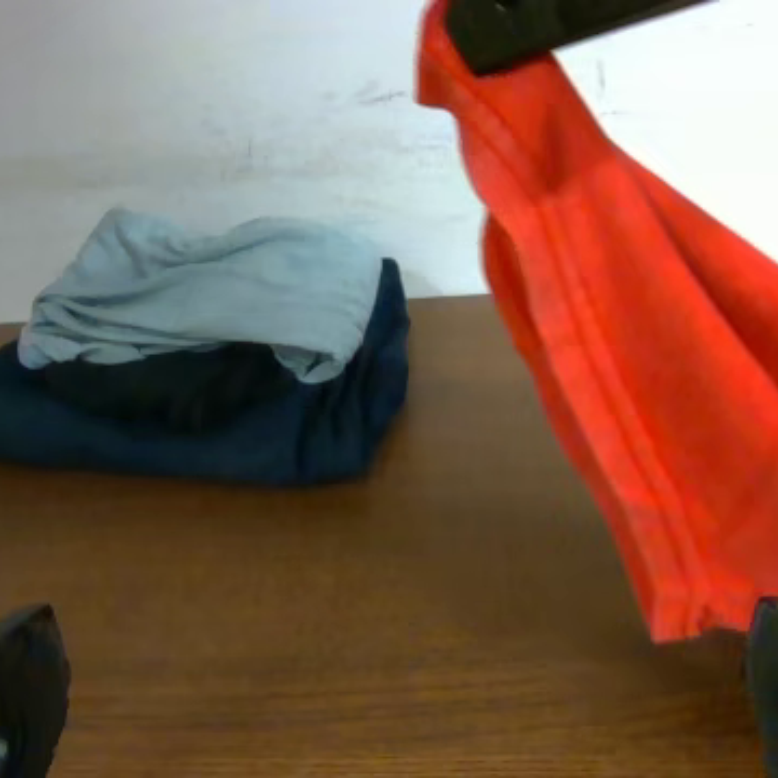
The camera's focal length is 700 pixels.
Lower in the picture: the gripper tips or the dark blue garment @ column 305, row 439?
the gripper tips

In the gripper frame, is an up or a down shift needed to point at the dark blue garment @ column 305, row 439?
down

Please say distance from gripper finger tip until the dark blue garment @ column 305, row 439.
roughly 31.0 cm

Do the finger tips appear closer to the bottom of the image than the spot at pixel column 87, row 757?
no

